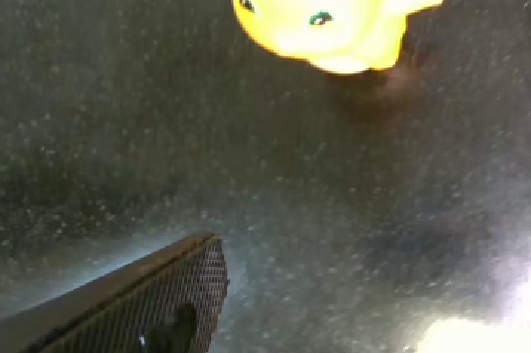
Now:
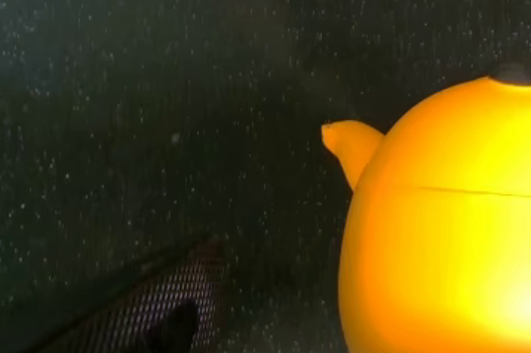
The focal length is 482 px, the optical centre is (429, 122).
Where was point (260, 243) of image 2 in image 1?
[206, 40]
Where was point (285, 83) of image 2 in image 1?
out of view
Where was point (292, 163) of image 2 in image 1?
out of view
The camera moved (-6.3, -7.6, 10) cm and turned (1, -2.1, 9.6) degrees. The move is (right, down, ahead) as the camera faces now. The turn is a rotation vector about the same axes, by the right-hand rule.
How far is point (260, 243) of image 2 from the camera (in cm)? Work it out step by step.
Same point in image 1: (206, 40)
Lens distortion: small
Without the rotation = (206, 40) rotated by (-1, 2.1, -9.6) degrees = (218, 86)
Disparity in y = 86 - 243 = -157 px
Pixels from centre = 86 - 122 = -36 px
Depth = (focal length * move down - pixels from centre * move ahead) / disparity = (482 * (-7.6) - (-36) * 10) / (-157) = (-3663.2 - (-360)) / (-157) = -3303.2 / (-157) = 21.0 cm
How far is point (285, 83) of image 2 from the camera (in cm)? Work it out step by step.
Same point in image 1: out of view, so can't triangulate
Depth by eye ≈ 21.8 cm
